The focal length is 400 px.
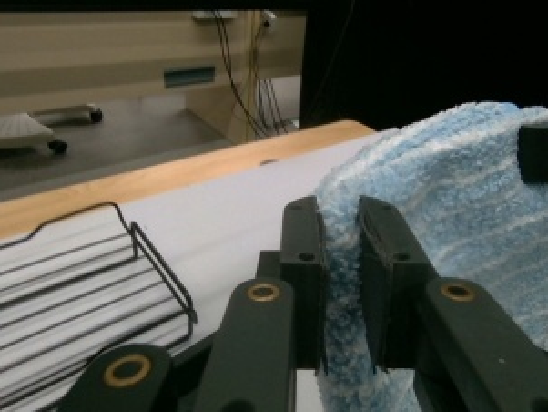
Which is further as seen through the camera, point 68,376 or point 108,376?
point 68,376

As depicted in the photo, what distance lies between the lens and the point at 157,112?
2.155m

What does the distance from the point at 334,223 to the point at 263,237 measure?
1.038ft

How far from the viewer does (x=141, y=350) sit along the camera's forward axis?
0.062m

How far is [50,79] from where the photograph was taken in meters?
1.276

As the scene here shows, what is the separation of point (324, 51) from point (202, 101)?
792 mm

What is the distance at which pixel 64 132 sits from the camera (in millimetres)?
1867

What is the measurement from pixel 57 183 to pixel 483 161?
1.650 m

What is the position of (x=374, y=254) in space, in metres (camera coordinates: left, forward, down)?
(-0.022, 0.084, 0.010)

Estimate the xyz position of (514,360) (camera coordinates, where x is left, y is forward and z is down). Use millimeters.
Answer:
(-33, 52, 21)

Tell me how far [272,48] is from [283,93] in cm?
26.3

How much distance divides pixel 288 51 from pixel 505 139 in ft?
5.712

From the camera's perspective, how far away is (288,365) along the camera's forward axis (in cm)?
5.6

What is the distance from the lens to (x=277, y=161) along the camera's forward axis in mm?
557

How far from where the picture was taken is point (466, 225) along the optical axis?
5.43 inches

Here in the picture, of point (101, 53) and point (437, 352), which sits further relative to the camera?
point (101, 53)

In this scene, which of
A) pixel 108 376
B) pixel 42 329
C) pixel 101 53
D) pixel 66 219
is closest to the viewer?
pixel 108 376

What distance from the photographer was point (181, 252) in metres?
0.386

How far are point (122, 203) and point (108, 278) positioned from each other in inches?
5.65

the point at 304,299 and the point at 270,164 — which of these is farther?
the point at 270,164

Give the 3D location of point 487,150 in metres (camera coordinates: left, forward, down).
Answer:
(-0.077, 0.138, -0.020)

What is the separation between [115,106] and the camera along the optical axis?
215.8 cm

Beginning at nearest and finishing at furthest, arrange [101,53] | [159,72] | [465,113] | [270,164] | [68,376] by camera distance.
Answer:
1. [465,113]
2. [68,376]
3. [270,164]
4. [101,53]
5. [159,72]
